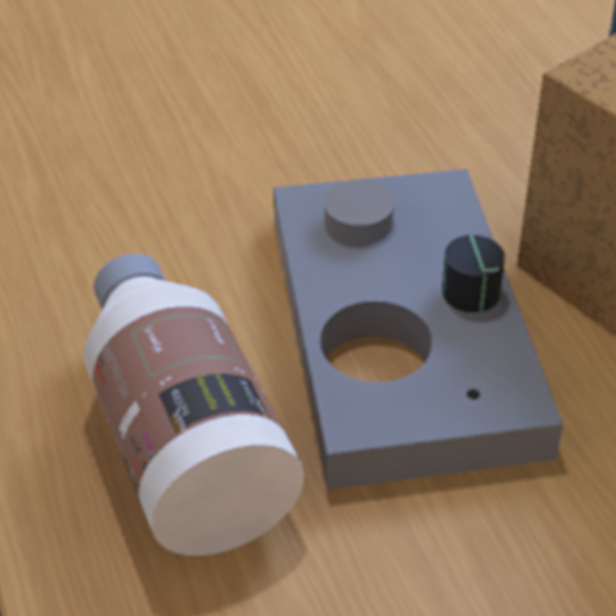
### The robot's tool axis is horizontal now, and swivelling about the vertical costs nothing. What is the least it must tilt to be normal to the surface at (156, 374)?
69 deg.

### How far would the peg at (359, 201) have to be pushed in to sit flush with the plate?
13 millimeters.

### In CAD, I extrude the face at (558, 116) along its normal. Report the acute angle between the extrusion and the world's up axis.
90 deg.

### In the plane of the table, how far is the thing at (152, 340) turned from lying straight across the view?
67 deg.

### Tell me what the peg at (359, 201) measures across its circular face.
33 millimeters.

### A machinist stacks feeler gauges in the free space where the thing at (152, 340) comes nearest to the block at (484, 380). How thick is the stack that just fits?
15 millimeters.

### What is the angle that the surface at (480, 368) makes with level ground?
0 deg.

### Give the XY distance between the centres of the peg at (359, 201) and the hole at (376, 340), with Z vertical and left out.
77 millimeters.

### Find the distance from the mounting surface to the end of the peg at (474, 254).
22 millimeters.

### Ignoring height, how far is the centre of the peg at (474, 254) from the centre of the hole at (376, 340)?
52 millimeters.

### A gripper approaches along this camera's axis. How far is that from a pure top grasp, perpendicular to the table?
45 deg.

